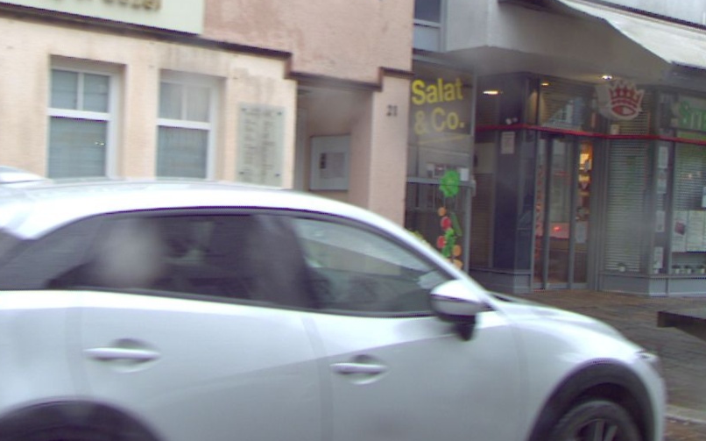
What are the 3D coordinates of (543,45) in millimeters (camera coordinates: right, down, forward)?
(2288, -2085, 11122)

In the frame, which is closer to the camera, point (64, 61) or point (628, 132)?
point (64, 61)

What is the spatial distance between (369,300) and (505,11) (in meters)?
7.95

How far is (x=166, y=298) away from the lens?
287 cm

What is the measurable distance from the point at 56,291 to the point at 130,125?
5.63 meters

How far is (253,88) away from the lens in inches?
353

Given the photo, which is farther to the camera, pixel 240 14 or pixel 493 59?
pixel 493 59

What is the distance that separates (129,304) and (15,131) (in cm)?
516

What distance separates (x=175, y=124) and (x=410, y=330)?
5.70 metres

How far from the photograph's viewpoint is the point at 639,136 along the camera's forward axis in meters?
13.6

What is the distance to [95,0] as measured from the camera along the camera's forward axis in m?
7.68

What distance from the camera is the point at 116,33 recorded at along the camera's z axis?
26.0ft

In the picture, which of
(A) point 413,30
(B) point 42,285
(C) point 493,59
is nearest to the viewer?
(B) point 42,285

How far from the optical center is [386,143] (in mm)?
10259

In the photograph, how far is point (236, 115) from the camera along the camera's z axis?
8.89 m

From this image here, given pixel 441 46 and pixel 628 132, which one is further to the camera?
pixel 628 132

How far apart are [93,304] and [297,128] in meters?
8.44

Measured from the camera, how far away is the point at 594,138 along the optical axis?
13.7 metres

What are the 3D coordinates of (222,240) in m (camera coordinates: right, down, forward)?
(-0.48, 0.07, 3.10)

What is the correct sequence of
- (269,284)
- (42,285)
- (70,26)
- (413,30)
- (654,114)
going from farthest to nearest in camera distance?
(654,114) > (413,30) > (70,26) > (269,284) > (42,285)

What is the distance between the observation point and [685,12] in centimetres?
1304

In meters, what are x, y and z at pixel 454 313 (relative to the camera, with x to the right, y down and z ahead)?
(0.40, 0.37, 3.69)

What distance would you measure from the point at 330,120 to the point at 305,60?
1.42 metres
